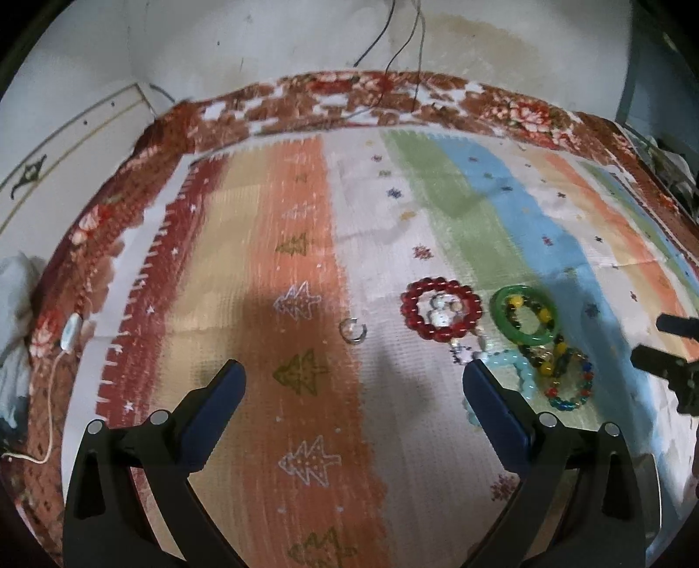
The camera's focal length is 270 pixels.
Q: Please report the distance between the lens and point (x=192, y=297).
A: 0.243 metres
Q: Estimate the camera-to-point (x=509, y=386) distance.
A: 0.186 metres
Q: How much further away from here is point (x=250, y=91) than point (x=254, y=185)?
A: 0.292 metres
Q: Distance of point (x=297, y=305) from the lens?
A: 0.236 metres
